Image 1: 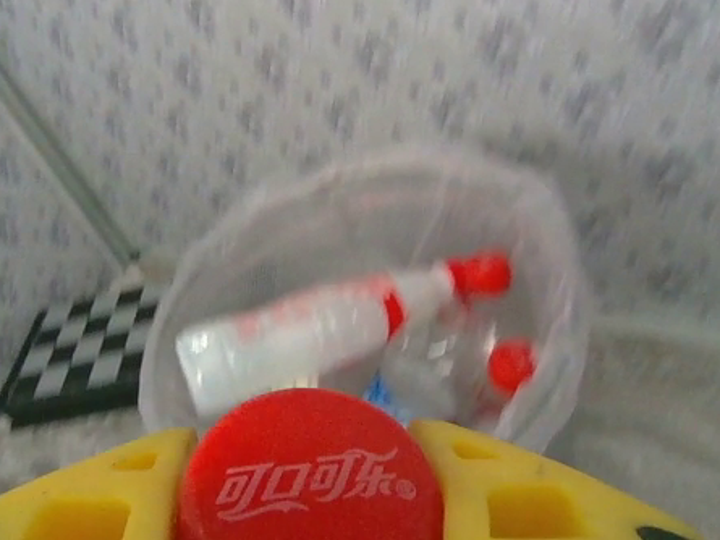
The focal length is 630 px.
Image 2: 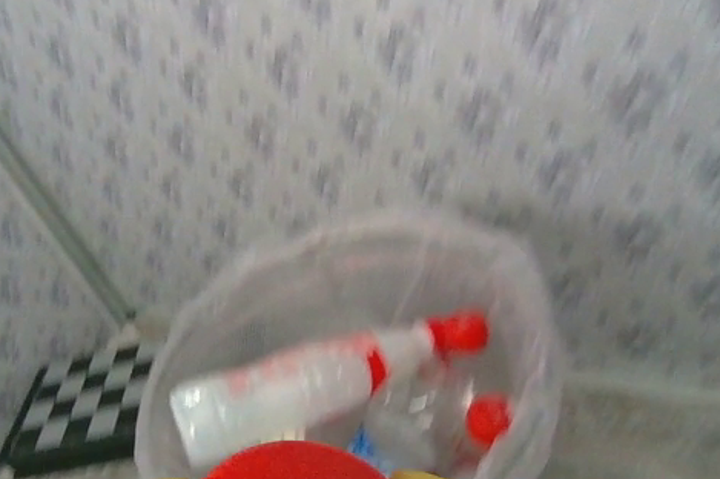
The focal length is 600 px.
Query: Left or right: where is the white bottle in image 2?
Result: left
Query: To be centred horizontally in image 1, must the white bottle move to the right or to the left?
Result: right
